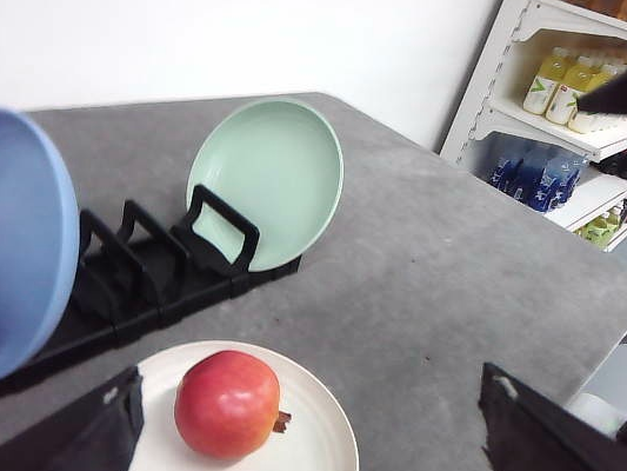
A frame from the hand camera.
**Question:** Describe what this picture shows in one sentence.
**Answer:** A gripper's dark fingers frame a red pomegranate on a white plate, on a grey table that also holds a black rack with a blue dish and a pale green one, with shelves of bottled drinks in the background.

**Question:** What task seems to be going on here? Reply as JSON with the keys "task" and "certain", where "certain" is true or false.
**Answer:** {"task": "handling a fruit and dishes on a table with a gripper", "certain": false}

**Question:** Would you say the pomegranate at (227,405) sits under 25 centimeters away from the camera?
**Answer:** no

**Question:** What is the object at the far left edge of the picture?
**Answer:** A blue plate or dish

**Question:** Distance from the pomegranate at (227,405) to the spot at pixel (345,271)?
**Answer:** The real-world distance between the spot at pixel (345,271) and the pomegranate at (227,405) is approximately 32 centimeters.

